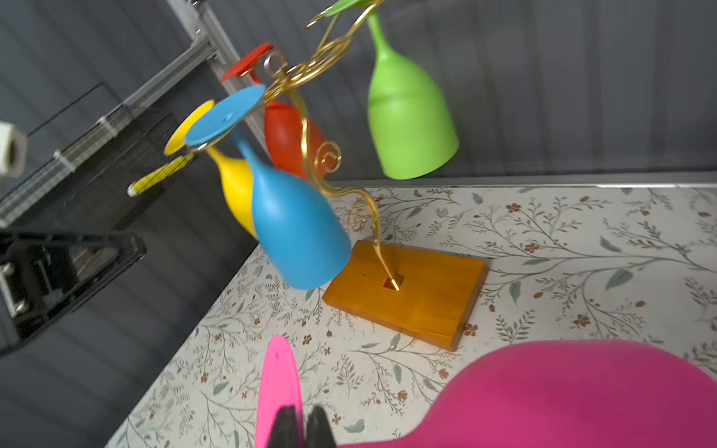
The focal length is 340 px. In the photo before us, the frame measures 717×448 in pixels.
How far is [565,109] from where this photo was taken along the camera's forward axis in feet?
1.66

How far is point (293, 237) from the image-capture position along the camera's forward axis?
29.9 cm

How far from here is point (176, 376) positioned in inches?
23.11

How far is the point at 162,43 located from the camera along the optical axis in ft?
2.02

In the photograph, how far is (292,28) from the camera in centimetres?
59.9

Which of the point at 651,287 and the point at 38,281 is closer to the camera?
the point at 38,281

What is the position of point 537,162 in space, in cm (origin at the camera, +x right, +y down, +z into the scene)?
(26.7, -8.8, 58.0)

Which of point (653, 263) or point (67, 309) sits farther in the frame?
point (653, 263)

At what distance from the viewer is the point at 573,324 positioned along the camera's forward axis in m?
0.40

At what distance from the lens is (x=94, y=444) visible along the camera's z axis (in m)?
0.56

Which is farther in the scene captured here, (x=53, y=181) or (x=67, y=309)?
(x=53, y=181)

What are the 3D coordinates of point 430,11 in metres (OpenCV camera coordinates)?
(0.092, -0.267, 0.485)

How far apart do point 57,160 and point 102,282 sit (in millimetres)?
451

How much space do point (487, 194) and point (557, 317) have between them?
8.66 inches

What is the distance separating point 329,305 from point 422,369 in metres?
0.18

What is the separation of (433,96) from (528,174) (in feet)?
1.07

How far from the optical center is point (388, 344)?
1.527 ft

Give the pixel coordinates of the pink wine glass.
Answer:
[596, 435]
